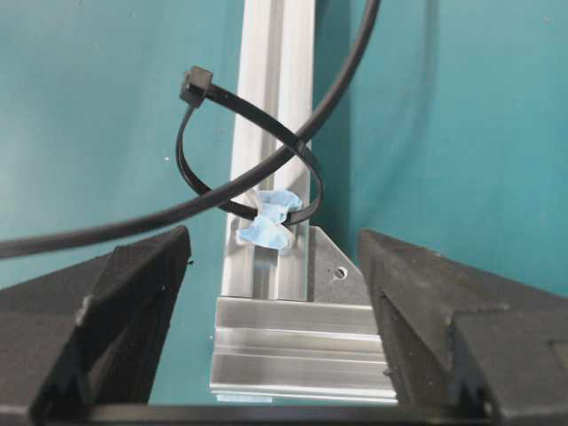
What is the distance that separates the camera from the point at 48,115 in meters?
0.242

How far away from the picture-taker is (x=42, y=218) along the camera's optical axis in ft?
0.736

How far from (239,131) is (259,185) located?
2.5 cm

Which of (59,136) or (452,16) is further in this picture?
(452,16)

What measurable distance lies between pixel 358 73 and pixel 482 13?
75 mm

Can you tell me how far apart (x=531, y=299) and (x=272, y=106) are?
154 millimetres

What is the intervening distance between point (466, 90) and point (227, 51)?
0.363ft

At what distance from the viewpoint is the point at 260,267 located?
19.5 cm

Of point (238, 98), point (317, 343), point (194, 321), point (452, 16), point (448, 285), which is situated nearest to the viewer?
point (448, 285)

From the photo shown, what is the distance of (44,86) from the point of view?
0.248 m

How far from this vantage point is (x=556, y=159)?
25.4 cm

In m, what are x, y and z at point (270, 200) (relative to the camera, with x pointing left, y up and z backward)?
(0.003, 0.007, -0.198)

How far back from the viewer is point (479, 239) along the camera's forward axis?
0.775ft

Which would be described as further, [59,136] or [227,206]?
[59,136]

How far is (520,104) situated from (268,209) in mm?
143

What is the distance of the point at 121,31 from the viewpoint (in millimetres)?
262

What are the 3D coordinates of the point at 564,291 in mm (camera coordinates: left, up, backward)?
(-114, -28, -231)

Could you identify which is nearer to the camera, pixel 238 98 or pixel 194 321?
pixel 238 98

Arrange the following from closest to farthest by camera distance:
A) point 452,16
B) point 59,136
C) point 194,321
point 194,321
point 59,136
point 452,16

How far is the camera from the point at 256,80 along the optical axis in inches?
9.02

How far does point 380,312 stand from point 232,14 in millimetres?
186

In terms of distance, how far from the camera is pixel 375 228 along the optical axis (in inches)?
9.22

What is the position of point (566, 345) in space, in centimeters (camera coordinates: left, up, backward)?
(-3.7, -1.6, -7.5)
